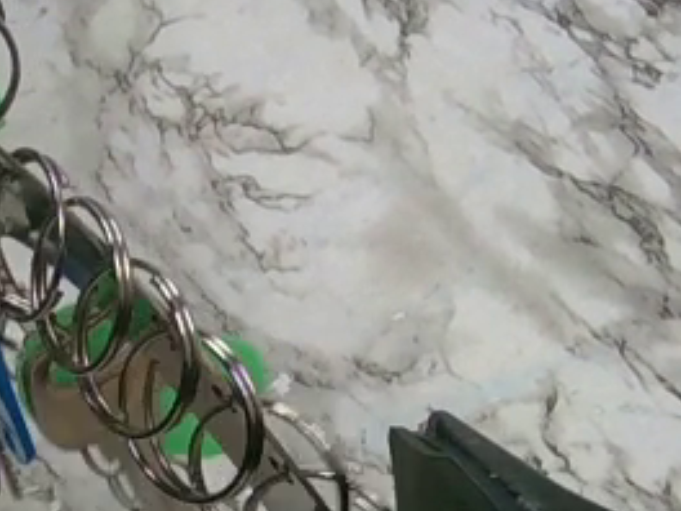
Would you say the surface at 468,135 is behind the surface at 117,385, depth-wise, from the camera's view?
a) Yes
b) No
a
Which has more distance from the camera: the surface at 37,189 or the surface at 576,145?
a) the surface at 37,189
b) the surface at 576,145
b
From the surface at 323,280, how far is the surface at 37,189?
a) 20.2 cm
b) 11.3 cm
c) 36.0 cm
a
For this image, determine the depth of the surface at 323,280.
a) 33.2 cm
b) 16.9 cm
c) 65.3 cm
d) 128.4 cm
a
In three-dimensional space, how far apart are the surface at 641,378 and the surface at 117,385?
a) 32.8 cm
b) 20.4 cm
b
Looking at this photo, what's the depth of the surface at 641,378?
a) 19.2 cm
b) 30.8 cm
b
